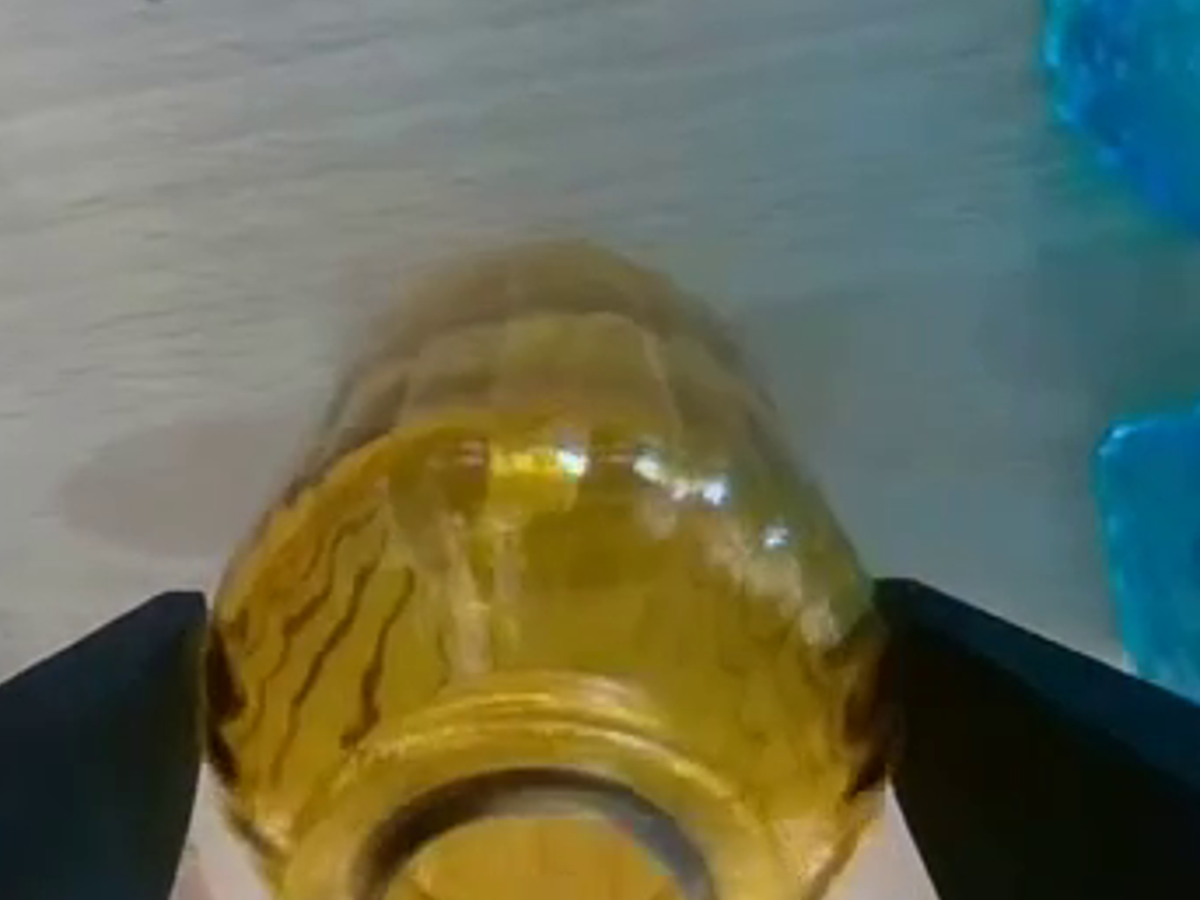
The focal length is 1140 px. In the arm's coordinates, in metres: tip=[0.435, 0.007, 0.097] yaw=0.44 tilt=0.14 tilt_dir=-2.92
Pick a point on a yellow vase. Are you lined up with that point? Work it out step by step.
Yellow vase: pixel (544, 709)
Spot straight below the gripper: (544, 635)
Gap right in the picture ≈ 0.001 m
Gap up in the picture ≈ 0.009 m, after correcting for the viewing angle (in raw pixels, the point is below the landing spot)
Picture right, in the arm's axes = (cos(yaw), sin(yaw)) = (cos(0.44), sin(0.44)) = (0.905, 0.426)
Picture up, in the arm's axes = (-sin(yaw), cos(yaw)) = (-0.426, 0.905)
Move = gap right · picture right + gap up · picture up = 0.001 · (0.905, 0.426) + 0.009 · (-0.426, 0.905) = (-0.003, 0.009) m
New position = tip + move = (0.435, 0.007) + (-0.003, 0.009) = (0.432, 0.016) m
Length of the move = √((-0.003)² + 0.009²) = 0.009 m
Lined up (within 0.02 m)? 0.009 < 0.02, so yes
